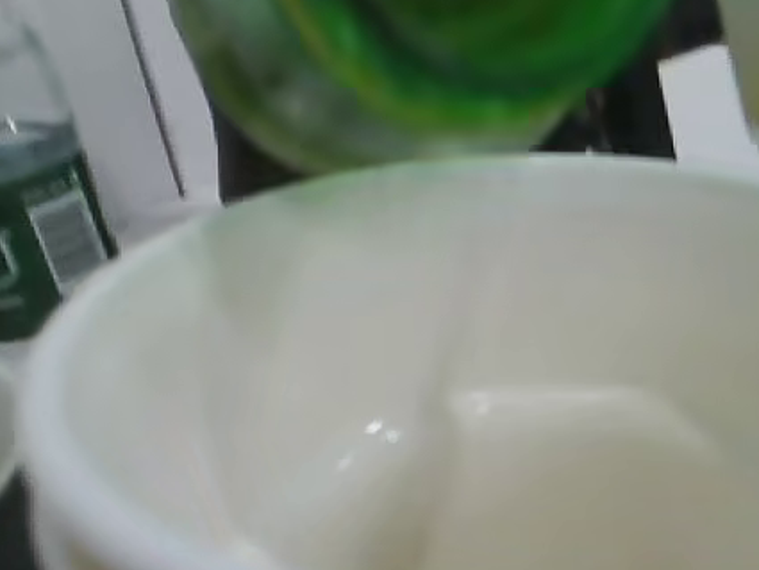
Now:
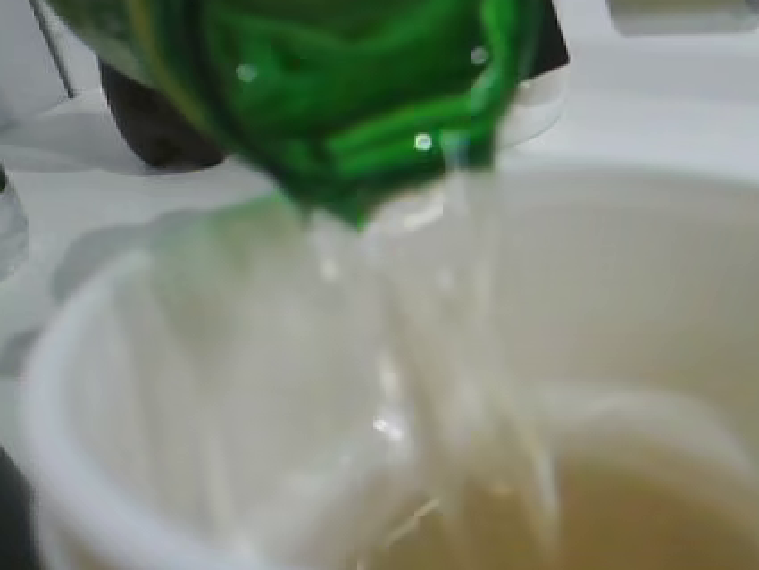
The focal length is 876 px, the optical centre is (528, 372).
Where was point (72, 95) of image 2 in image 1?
[183, 196]
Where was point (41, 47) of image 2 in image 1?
[160, 150]
